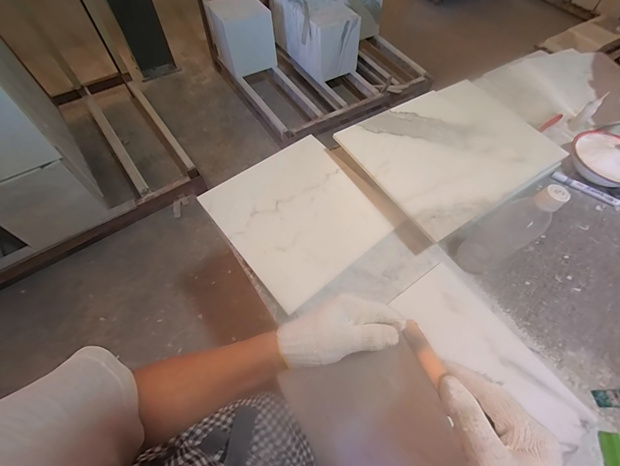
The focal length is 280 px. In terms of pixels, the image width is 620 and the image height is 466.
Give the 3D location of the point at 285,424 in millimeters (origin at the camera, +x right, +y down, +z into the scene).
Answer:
(-41, 321, 472)

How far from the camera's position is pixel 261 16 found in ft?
5.06

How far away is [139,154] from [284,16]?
1.19 m

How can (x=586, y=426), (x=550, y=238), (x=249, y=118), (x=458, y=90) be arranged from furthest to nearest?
(x=249, y=118) → (x=458, y=90) → (x=550, y=238) → (x=586, y=426)

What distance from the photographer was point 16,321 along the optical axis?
1232 mm

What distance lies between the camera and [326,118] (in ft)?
5.33

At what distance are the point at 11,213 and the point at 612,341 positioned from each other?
175.1cm

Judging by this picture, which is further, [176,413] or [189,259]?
[189,259]

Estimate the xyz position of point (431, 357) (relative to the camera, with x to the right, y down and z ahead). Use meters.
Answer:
(0.116, 0.119, 0.269)

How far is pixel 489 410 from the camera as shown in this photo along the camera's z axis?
0.23 m

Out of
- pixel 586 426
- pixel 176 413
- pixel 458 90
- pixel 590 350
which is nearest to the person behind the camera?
pixel 176 413

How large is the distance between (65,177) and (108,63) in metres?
1.12

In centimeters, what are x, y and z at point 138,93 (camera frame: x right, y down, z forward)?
(-103.9, -84.1, 170.3)

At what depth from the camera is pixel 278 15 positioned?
5.739 feet

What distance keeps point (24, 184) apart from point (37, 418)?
1169 mm

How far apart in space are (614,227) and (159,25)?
7.572 feet

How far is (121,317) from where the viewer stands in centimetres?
120.4

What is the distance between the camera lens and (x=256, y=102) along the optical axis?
5.384 ft

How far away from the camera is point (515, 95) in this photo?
796 mm

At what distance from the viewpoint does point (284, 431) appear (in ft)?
1.52

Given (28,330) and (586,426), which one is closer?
(586,426)

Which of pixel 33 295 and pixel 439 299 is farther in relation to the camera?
pixel 33 295

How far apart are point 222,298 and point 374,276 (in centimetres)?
91.4
